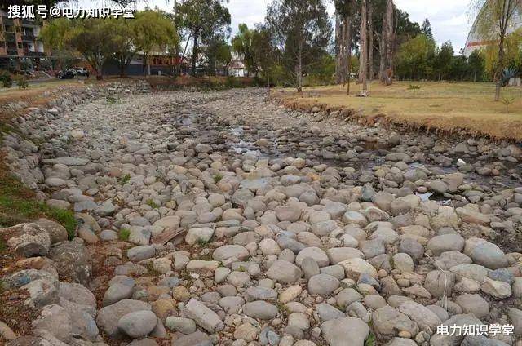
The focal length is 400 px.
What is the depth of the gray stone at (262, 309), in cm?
385.7
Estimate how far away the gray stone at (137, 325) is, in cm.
341.0
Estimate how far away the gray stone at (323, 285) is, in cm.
423.4
